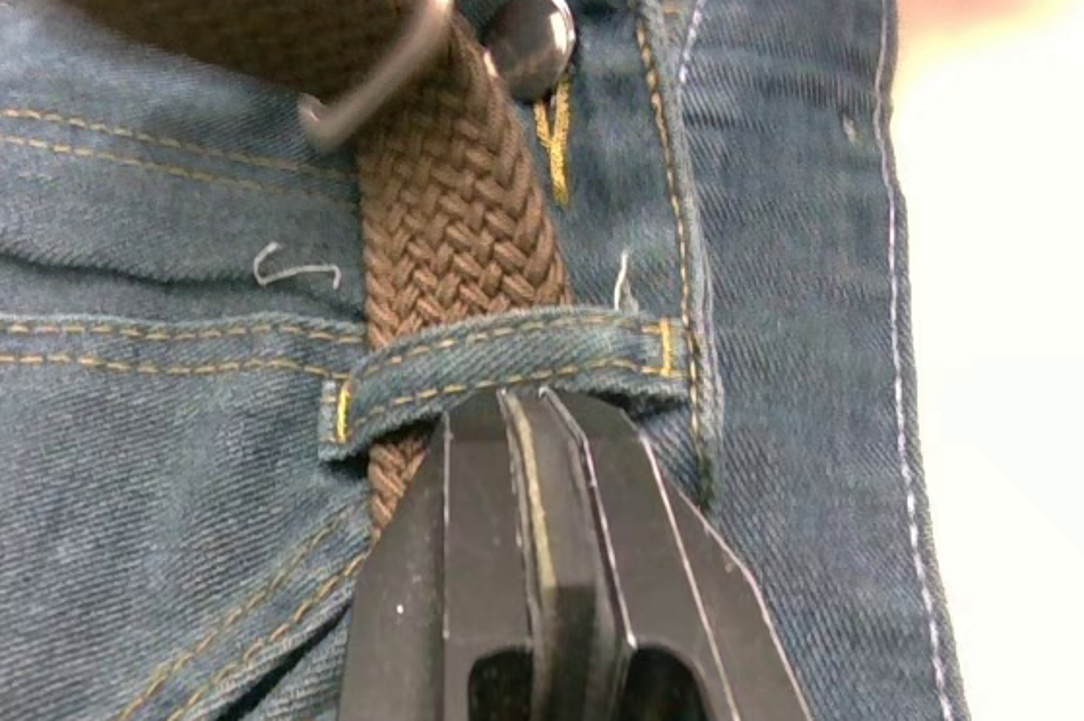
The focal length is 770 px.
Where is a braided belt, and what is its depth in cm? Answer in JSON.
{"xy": [445, 200], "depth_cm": 10.0}
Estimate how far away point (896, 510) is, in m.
0.096
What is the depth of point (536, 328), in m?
0.091
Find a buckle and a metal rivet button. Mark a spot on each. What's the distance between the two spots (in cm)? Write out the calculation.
Buckle: at (390, 66), depth ≈ 9.9 cm
Metal rivet button: at (532, 35), depth ≈ 11.8 cm
Offset across the image ≈ 2.4 cm
Depth offset = 11.8 - 9.9 = 1.9 cm
Distance = √(offset across the image² + depth offset²) = √(2.4² + 1.9²) = 3.1 cm
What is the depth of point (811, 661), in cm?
8.2
